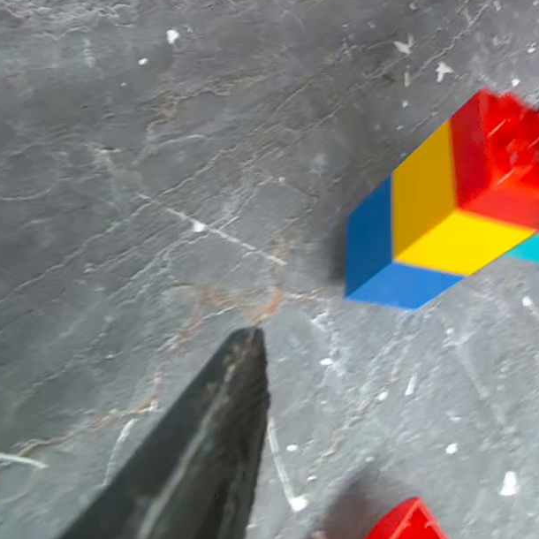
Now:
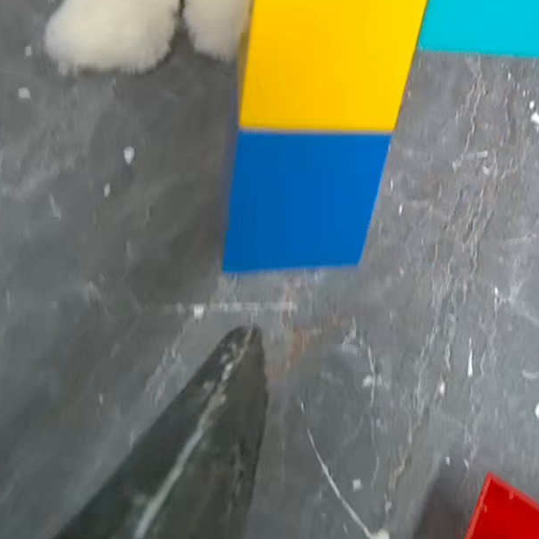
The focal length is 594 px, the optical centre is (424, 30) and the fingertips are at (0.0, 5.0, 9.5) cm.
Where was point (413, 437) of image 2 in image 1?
[348, 428]
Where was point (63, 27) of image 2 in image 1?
out of view
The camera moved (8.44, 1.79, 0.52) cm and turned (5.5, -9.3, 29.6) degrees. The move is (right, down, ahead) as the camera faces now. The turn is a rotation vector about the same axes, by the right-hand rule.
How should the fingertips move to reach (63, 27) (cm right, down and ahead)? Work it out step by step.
Match in image 1: out of view, so can't triangulate
Estimated depth ≈ 24.7 cm
Right of the camera = (x − centre x) × depth ÷ focal length = (63 − 424) × 24.7 ÷ 594 = -15.0 cm
Down from the camera = (y − centre y) × depth ÷ focal length = (27 − 30) × 24.7 ÷ 594 = -0.1 cm
Offset = (right, down, depth) − fingertips = (-15.0, -0.1, 24.7) − (0.0, 5.0, 9.5) = (-15.0, -5.1, 15.2) cm
Would the fingertips close on that exact spot? no
